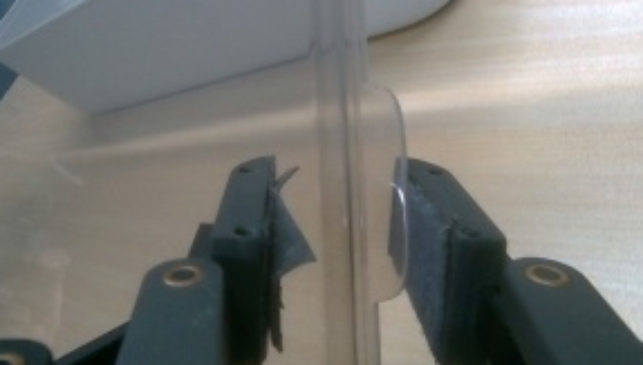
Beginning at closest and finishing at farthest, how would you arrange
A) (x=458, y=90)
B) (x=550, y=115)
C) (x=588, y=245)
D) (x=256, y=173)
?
1. (x=256, y=173)
2. (x=588, y=245)
3. (x=550, y=115)
4. (x=458, y=90)

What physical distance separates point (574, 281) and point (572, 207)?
8.4 centimetres

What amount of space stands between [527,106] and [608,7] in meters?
0.044

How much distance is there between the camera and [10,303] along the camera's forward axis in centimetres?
28.5

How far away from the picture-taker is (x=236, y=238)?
72 millimetres

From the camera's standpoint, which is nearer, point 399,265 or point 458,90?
point 399,265

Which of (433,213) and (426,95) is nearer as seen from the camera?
(433,213)

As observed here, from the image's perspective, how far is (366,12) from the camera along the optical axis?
20.7 cm

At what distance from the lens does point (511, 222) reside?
0.153 metres

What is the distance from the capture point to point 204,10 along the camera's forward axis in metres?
0.210

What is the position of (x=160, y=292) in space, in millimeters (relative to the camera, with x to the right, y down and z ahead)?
(-22, 15, 65)

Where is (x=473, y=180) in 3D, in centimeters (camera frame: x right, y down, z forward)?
(5.0, -0.1, 16.6)

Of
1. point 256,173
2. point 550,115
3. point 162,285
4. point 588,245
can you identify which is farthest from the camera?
point 550,115

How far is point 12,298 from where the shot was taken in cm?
28.6

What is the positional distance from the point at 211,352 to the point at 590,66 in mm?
158

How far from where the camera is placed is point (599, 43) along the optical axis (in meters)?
0.165

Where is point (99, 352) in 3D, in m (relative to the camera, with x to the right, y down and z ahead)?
(-0.029, 0.023, 0.063)

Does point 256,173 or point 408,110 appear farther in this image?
point 408,110

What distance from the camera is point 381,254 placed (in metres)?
0.096

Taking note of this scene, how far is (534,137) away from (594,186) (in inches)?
0.98

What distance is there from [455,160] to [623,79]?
0.056 meters

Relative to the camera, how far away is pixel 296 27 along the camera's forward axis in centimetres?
20.2
